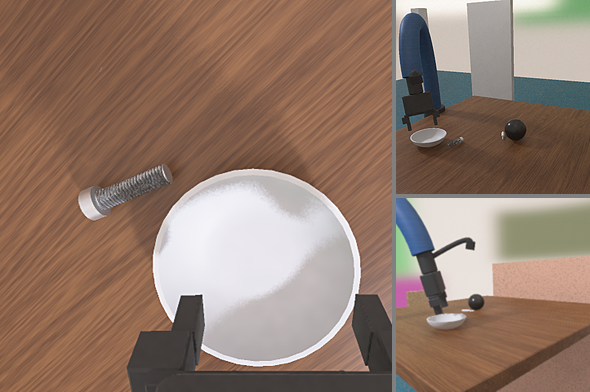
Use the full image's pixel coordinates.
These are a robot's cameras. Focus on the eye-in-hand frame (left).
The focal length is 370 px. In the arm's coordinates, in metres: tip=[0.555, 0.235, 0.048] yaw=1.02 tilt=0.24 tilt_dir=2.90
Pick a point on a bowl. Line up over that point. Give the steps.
Bowl: at (259, 265)
Going straight down, the gripper lands at: (279, 270)
Gap right in the picture ≈ -0.012 m
Gap up in the picture ≈ 0.002 m
Picture right, in the arm's axes = (cos(yaw), sin(yaw)) = (cos(1.02), sin(1.02)) = (0.523, 0.852)
Picture up, in the arm's axes = (-sin(yaw), cos(yaw)) = (-0.852, 0.523)
Move = gap right × picture right + gap up × picture up = -0.012 × (0.523, 0.852) + 0.002 × (-0.852, 0.523) = (-0.008, -0.009) m
Target = tip + move = (0.555, 0.235) + (-0.008, -0.009) = (0.547, 0.226) m
Distance to move = √((-0.008)² + (-0.009)²) = 0.012 m
Lined up before moving (within 0.02 m)? 0.012 < 0.02, so yes
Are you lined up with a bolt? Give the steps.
Bolt: at (121, 192)
Going straight down, the gripper lands at: (279, 270)
Gap right in the picture ≈ -0.088 m
Gap up in the picture ≈ 0.047 m
Picture right, in the arm's axes = (cos(yaw), sin(yaw)) = (cos(1.02), sin(1.02)) = (0.523, 0.852)
Picture up, in the arm's axes = (-sin(yaw), cos(yaw)) = (-0.852, 0.523)
Move = gap right × picture right + gap up × picture up = -0.088 × (0.523, 0.852) + 0.047 × (-0.852, 0.523) = (-0.086, -0.050) m
Target = tip + move = (0.555, 0.235) + (-0.086, -0.050) = (0.469, 0.185) m
Distance to move = √((-0.086)² + (-0.050)²) = 0.099 m
Lined up (within 0.02 m)? 0.099 ≥ 0.02, so no
